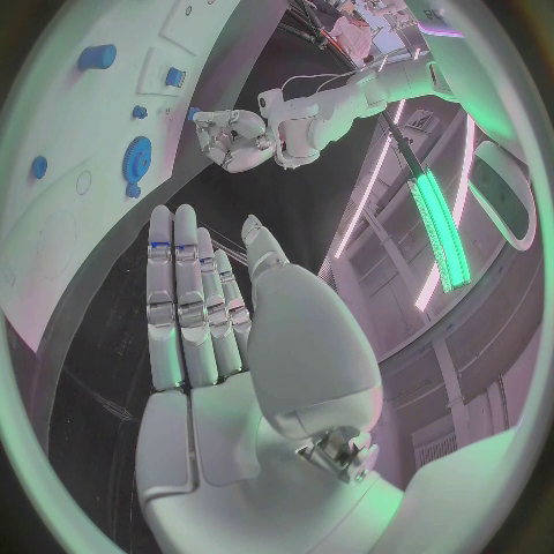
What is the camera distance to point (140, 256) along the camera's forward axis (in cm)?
69.7

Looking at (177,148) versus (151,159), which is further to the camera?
(177,148)

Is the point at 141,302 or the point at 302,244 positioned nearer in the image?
the point at 141,302

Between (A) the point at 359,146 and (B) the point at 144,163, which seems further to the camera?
(A) the point at 359,146

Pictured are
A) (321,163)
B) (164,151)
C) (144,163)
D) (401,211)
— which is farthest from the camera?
(401,211)

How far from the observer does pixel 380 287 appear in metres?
2.451

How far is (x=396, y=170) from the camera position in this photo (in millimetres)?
2411

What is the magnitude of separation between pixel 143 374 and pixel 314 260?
1.469 metres

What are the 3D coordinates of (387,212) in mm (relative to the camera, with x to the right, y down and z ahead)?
(2299, -1012, 2487)

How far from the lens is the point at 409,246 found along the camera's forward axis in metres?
2.068

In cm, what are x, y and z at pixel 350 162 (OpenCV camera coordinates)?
(71.5, -82.8, 115.8)

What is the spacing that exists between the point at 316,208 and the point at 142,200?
4.141 feet

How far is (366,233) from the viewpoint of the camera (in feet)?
9.046

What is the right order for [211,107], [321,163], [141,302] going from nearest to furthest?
[211,107] < [141,302] < [321,163]

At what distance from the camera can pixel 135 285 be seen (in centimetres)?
64.3

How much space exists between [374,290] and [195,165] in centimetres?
306.0

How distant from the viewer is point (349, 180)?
1.226 m

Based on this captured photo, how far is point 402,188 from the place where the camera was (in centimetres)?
224.6

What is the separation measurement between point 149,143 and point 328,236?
1.442m

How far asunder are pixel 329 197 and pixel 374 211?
2.214m

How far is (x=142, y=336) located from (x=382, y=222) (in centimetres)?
362.2

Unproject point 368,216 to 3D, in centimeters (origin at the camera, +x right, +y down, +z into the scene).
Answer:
(177.2, -87.7, 242.7)

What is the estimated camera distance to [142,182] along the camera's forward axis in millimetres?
220
